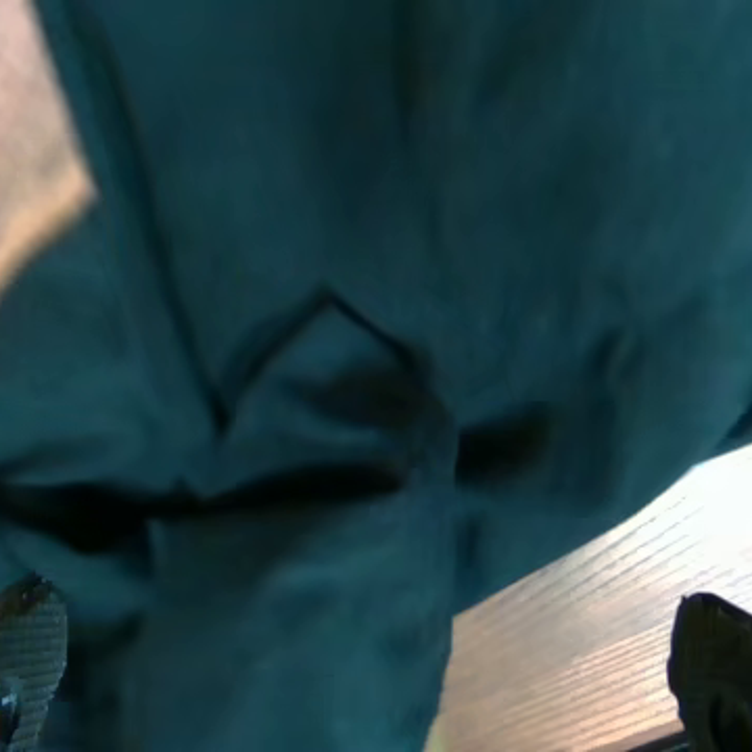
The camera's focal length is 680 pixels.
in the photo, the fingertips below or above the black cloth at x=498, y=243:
below
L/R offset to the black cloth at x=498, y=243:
right by 1.3 inches
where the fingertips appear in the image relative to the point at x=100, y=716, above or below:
above
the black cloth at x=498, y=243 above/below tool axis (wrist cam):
up by 1.1 inches
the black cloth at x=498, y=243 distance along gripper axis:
3.9 inches
